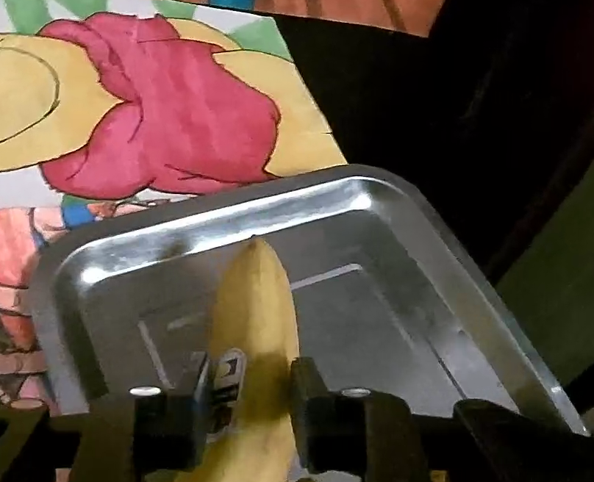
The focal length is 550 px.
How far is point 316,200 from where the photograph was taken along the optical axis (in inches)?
11.08

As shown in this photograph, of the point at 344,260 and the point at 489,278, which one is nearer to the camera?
the point at 344,260

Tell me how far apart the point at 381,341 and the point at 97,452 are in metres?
0.183

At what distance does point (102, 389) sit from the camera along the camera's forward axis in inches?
7.69

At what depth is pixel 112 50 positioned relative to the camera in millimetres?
353

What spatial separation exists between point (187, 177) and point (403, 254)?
124 mm

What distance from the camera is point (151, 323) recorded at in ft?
0.729

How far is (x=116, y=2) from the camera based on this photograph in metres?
0.386

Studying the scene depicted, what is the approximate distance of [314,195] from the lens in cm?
28.0

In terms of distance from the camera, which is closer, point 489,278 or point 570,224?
point 570,224

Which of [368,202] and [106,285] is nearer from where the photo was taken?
[106,285]

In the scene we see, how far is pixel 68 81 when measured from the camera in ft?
1.053

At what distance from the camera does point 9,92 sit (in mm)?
300

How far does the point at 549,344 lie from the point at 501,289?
0.462 ft

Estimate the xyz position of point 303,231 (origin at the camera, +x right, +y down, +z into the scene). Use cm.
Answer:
(0.4, -0.5, 27.5)

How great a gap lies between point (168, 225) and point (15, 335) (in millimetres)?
85

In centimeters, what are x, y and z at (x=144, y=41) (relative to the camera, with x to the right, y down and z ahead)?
(-11.0, -14.7, 37.2)

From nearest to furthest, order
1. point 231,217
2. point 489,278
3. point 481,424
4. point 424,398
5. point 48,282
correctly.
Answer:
point 481,424 < point 48,282 < point 424,398 < point 231,217 < point 489,278

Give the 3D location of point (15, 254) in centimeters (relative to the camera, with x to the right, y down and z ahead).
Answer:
(-12.6, 0.6, 22.4)

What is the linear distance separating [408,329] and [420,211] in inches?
2.69

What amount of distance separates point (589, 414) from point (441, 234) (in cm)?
60.2

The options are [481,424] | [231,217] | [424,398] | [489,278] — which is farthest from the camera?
[489,278]

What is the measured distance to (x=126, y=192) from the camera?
0.896ft
